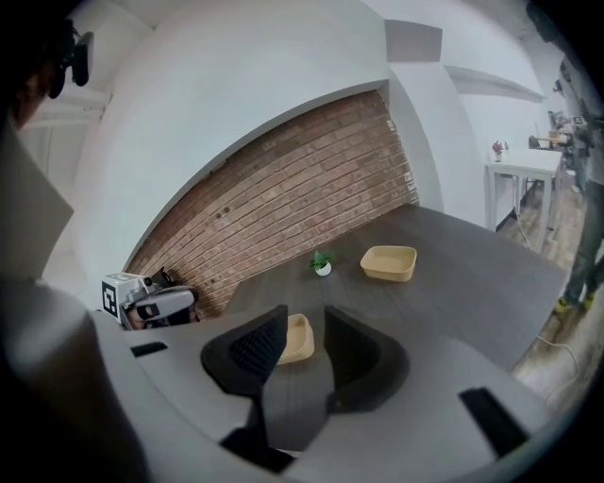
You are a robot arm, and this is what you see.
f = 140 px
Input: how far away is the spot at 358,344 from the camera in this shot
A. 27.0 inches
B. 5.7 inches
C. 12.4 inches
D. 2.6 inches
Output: D.
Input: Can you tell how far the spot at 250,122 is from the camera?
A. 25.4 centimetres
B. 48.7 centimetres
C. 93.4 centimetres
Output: B.
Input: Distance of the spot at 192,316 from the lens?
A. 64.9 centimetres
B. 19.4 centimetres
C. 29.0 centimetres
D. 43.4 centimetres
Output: B.
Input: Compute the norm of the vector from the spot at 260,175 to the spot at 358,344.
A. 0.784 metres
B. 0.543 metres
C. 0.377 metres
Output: A.
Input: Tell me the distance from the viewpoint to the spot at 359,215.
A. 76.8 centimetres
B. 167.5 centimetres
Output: A.
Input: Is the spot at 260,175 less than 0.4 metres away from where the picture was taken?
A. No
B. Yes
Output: A.
